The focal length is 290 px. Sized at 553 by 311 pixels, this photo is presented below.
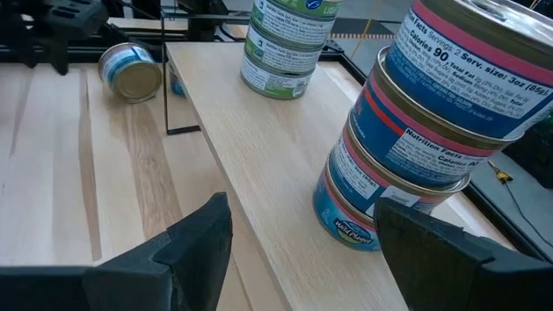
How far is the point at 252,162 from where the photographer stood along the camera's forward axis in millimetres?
253

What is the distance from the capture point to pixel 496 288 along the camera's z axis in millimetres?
54

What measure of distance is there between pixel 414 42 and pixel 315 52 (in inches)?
6.99

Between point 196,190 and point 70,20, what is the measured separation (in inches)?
9.15

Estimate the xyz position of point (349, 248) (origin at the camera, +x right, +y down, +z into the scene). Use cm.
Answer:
(5.6, 7.1, 21.6)

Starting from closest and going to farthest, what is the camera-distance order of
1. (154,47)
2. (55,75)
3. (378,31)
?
(55,75) < (154,47) < (378,31)

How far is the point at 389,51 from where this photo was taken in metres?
0.152

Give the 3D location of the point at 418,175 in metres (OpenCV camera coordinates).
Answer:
(0.076, 0.011, 0.152)

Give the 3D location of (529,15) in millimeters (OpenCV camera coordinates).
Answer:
(116, -64, 130)

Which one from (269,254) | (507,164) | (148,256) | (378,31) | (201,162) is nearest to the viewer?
(148,256)

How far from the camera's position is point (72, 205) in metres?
0.332

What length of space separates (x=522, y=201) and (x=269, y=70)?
2404 mm

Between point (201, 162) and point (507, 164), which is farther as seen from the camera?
point (507, 164)

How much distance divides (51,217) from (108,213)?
0.183 ft

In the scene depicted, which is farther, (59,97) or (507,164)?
(507,164)

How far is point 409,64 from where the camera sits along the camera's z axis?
13.2 cm

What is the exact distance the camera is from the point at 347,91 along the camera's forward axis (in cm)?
67.5

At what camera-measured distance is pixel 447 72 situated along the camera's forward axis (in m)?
0.119

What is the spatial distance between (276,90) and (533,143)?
2.760 meters

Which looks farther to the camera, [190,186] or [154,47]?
[154,47]

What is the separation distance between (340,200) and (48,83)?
50.3 centimetres

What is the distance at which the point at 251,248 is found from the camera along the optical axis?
13.82 inches

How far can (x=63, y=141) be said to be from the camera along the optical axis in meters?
0.387
